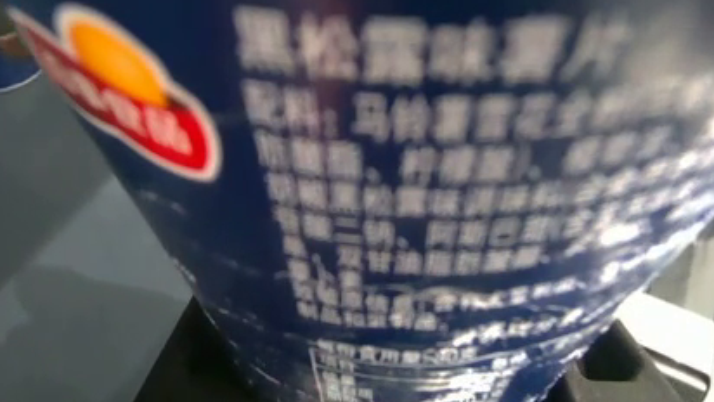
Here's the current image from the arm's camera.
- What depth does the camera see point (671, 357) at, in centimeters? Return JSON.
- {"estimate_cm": 35.0}
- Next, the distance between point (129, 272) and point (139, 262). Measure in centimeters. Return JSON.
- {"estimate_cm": 0.7}
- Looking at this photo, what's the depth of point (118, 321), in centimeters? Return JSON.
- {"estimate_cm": 24.2}
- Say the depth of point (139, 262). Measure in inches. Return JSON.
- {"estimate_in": 10.3}
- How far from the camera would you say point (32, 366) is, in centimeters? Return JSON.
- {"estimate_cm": 21.9}
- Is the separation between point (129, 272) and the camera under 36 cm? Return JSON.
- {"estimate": true}
